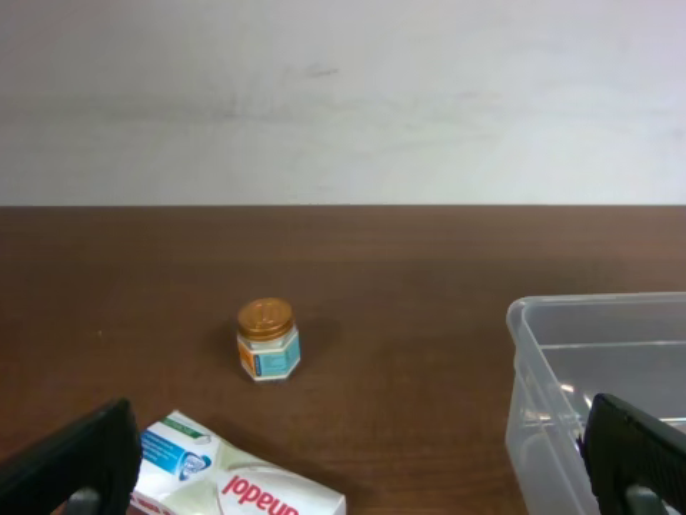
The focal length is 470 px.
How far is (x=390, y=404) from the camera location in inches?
12.81

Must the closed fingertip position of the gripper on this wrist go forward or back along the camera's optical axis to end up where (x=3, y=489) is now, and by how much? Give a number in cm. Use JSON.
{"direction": "back", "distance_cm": 3.2}

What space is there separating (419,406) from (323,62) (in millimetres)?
411

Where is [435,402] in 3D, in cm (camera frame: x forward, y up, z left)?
(32.5, -10.3, -6.5)

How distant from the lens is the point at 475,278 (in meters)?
0.466

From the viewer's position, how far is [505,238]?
540 mm

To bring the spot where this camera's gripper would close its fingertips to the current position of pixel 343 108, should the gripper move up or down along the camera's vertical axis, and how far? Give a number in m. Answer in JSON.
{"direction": "up", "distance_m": 0.218}

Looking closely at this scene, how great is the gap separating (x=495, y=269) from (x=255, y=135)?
338 millimetres

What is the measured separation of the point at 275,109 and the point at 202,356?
0.332 metres

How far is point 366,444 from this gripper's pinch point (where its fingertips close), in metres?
0.220

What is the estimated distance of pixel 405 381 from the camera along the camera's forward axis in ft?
1.130

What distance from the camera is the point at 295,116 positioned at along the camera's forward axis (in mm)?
580

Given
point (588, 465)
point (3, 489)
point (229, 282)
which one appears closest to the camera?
point (3, 489)

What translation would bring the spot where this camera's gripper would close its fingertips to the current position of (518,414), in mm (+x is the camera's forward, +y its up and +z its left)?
(183, -62, -103)

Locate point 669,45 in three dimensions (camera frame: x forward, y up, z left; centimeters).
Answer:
(52.0, 24.9, -38.2)

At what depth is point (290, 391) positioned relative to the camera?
1.114 feet

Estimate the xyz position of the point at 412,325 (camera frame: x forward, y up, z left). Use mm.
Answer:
(401, -59, -61)

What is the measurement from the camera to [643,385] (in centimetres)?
29.0

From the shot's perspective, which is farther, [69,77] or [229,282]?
[69,77]

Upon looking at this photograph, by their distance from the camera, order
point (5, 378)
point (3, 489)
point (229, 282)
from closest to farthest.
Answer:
point (3, 489) < point (5, 378) < point (229, 282)

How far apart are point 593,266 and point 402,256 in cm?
20.4

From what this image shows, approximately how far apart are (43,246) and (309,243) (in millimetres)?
305

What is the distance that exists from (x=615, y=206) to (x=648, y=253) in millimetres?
133

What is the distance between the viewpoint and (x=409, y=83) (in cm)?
55.5

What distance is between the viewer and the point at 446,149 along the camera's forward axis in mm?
592

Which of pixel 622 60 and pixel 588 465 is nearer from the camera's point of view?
pixel 588 465

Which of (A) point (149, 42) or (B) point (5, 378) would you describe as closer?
(B) point (5, 378)
